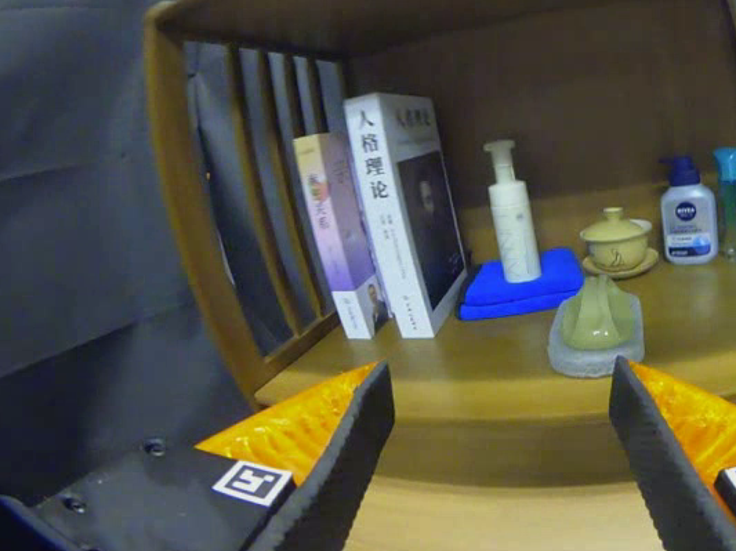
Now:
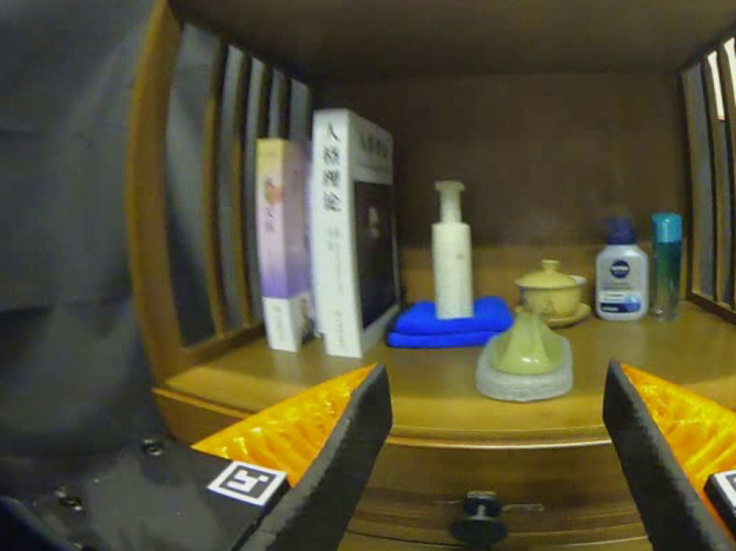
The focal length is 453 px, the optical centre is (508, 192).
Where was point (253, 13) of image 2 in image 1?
[253, 14]
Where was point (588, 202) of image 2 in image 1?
[648, 136]
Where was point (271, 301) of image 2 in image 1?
[339, 294]
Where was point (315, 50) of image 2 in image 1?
[332, 32]
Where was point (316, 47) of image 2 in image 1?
[333, 30]
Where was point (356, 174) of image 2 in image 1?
[399, 155]
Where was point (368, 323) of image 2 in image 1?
[436, 301]
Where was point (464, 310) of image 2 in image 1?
[532, 271]
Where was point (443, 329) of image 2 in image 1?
[513, 295]
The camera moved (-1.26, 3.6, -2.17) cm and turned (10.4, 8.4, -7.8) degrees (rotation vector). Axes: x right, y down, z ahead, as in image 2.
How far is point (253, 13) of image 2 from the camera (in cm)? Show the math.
Same point in image 1: (253, 14)
Lens distortion: too large to triangulate
Depth: about 34.3 cm
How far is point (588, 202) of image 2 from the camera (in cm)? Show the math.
Same point in image 1: (648, 136)
Lens distortion: too large to triangulate
Depth: about 60.2 cm
